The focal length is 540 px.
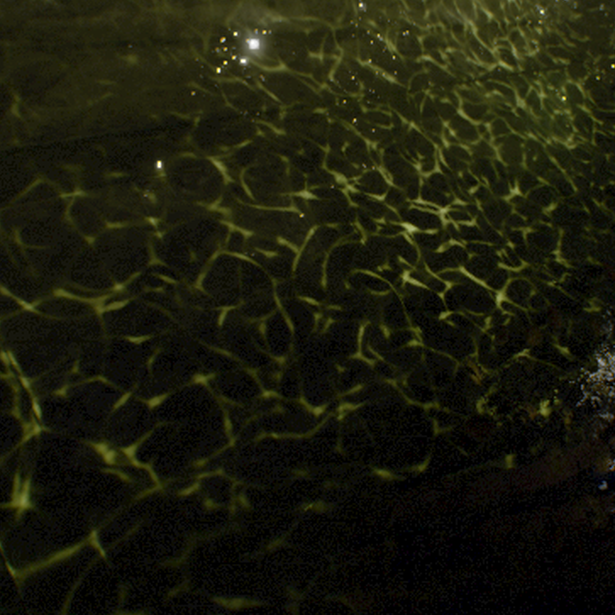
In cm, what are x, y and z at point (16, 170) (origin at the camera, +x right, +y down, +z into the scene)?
(-318, -156, 649)

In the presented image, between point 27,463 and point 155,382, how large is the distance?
132cm

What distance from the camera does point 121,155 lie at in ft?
23.1

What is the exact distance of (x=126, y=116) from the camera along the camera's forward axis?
7163 millimetres

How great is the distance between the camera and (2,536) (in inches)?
201

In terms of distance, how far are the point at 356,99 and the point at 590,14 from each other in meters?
9.89

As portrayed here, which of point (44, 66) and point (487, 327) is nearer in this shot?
point (44, 66)

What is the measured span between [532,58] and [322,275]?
883 centimetres

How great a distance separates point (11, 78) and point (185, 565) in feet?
18.7

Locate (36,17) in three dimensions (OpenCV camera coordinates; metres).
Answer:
(-3.25, -3.56, 6.91)

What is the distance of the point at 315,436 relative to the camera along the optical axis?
6401mm

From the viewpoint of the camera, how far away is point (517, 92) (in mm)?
11284

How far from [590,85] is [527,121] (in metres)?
3.49

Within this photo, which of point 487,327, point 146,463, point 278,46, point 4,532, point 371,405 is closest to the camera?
point 4,532

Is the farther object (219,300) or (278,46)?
(278,46)

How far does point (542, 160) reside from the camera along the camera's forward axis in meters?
10.5

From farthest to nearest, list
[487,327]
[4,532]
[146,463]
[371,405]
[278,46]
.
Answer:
[278,46]
[487,327]
[371,405]
[146,463]
[4,532]

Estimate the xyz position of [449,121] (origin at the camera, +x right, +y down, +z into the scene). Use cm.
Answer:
(279, -364, 1001)

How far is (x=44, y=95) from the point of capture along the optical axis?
6.83 metres

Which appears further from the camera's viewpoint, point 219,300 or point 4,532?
point 219,300

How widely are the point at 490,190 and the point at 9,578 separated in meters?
8.65

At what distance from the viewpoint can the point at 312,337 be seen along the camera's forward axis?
707 centimetres

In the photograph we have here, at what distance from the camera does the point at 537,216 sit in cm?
980
